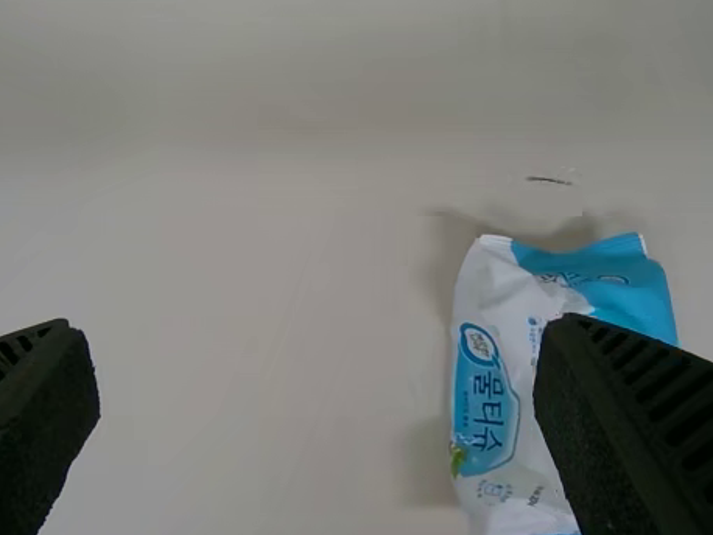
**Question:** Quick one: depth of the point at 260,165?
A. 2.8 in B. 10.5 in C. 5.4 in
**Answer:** B

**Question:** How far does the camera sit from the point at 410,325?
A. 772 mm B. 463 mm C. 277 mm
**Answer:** C

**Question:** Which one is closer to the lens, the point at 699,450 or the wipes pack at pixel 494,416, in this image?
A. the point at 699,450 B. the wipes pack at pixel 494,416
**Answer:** A

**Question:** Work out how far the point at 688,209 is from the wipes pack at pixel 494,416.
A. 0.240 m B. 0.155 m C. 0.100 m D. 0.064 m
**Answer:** B

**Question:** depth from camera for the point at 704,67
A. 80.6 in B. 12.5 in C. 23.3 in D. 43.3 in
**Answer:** B

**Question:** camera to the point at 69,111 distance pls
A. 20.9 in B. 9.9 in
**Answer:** B

